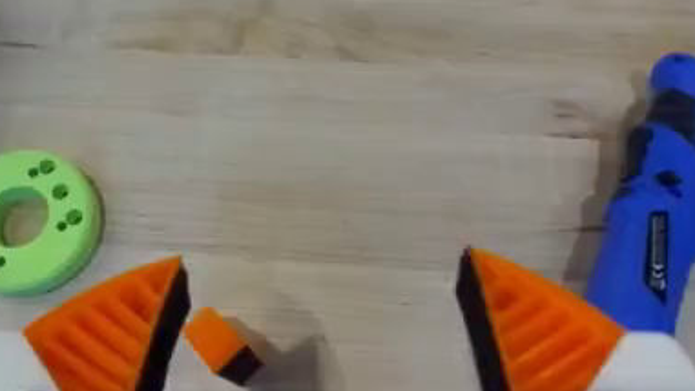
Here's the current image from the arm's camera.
As for the blue screwdriver at 661,207 and the point at 533,70, the farther away is the point at 533,70.
The z-distance from the camera to the point at 303,293 is 39.4 cm.
The real-world distance between the point at 303,293 and the blue screwdriver at 661,207 is approximately 20.3 cm.
The estimated depth of the point at 586,287 from the camera is 40.0 cm.
The depth of the point at 427,242 is 40.8 cm.
A string stretched from the point at 280,309 to the point at 79,192 would measure 13.9 cm.
